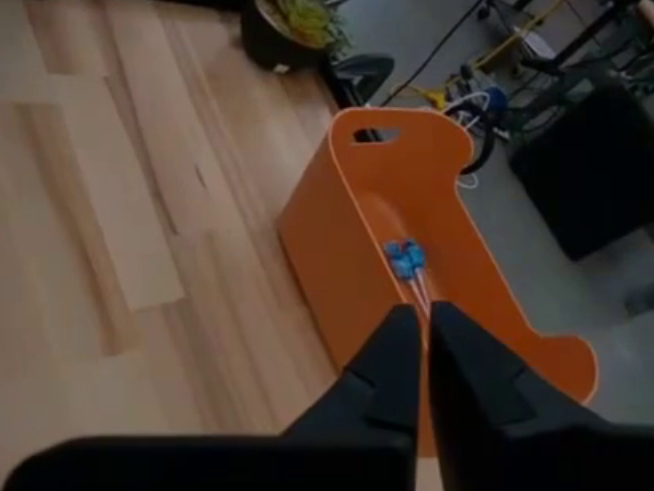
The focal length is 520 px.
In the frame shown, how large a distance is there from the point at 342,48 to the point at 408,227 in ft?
0.698

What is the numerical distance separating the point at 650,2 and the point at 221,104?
2434mm

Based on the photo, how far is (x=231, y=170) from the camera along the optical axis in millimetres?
468

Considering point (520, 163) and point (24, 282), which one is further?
point (520, 163)

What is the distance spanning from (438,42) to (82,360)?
2.753 m

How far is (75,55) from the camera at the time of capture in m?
0.439

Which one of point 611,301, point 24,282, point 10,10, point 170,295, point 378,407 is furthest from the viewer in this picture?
point 611,301

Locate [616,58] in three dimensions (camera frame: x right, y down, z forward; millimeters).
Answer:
(1489, -962, 2543)

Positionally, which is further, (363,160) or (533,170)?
(533,170)

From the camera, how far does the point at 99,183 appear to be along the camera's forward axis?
1.299ft

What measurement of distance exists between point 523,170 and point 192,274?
2.379m

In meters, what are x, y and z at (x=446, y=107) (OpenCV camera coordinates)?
(0.539, -0.615, 2.279)

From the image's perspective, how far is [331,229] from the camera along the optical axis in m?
0.385

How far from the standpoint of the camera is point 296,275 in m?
0.450

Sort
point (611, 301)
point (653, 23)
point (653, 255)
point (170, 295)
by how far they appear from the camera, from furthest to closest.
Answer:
point (653, 255), point (611, 301), point (653, 23), point (170, 295)

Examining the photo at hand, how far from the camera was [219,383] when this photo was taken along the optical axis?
371 millimetres

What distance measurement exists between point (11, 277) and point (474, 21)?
3338mm

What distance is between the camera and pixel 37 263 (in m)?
0.346

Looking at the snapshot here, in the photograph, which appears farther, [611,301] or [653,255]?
[653,255]

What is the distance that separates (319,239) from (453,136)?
0.575 ft

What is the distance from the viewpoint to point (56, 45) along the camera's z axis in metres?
0.434

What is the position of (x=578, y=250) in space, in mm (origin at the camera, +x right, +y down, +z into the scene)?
(1171, 23, 2342)

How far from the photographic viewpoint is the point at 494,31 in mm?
3192
